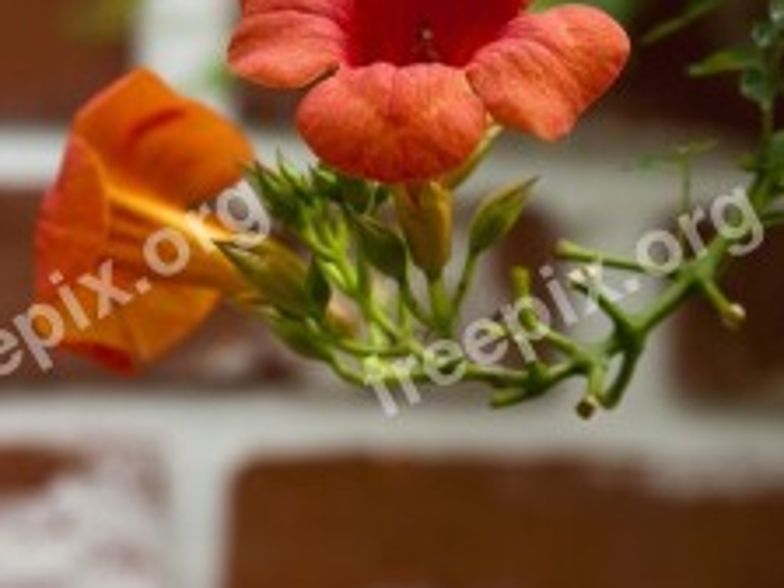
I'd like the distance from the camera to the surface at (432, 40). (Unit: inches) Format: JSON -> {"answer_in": 25.1}
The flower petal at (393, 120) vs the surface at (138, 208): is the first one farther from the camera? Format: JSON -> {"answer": false}
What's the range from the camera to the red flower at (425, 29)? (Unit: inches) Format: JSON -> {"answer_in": 25.1}
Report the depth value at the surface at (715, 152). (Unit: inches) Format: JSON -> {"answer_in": 39.1}
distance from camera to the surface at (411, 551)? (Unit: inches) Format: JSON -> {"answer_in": 38.3}
